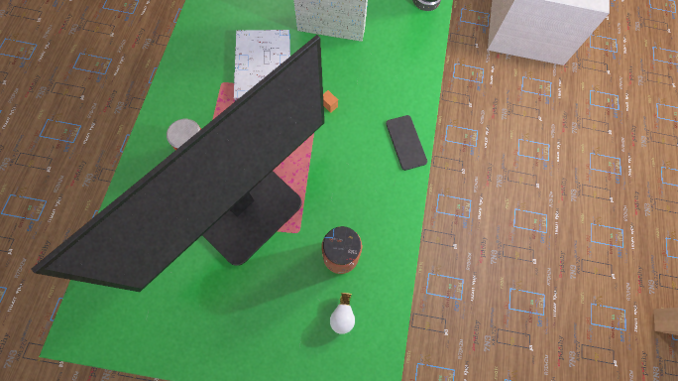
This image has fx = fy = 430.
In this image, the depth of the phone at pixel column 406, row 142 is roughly 111 centimeters.
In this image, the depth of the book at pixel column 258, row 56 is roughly 117 centimeters.
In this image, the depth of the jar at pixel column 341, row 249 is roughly 89 centimeters.
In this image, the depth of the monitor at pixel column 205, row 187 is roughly 78 centimeters.
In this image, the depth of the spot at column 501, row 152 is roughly 176 centimeters.
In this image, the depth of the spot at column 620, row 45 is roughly 193 centimeters.
